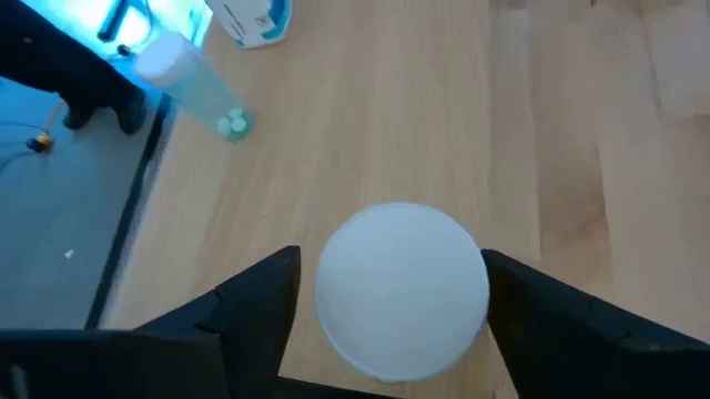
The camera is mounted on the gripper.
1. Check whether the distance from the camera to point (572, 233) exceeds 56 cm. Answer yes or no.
no
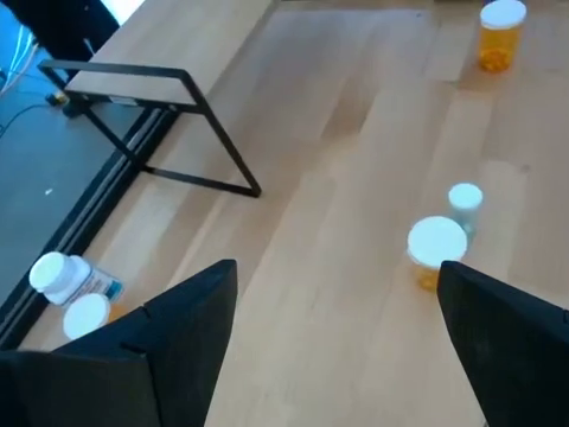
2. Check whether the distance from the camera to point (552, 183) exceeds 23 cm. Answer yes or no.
yes
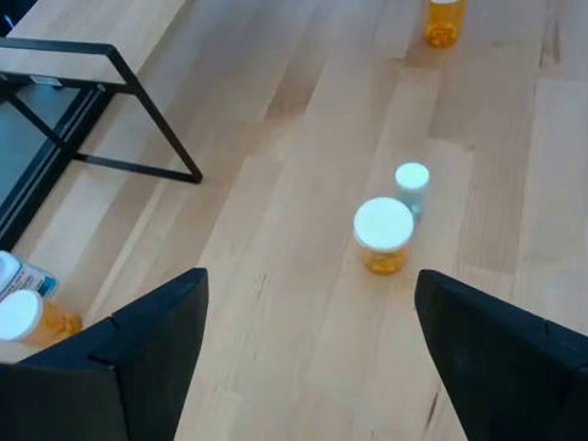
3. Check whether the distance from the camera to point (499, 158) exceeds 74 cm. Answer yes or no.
no
